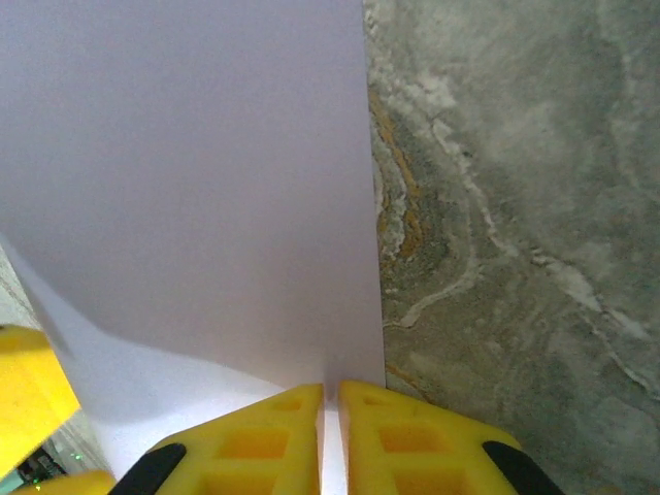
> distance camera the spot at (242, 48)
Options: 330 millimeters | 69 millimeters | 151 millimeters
69 millimeters
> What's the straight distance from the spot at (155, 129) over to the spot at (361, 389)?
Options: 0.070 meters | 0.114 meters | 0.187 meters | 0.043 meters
0.070 meters
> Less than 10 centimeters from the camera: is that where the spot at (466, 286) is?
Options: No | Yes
Yes
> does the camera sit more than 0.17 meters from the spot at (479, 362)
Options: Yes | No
No
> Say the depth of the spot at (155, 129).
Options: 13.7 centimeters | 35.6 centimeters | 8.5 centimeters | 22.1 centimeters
8.5 centimeters
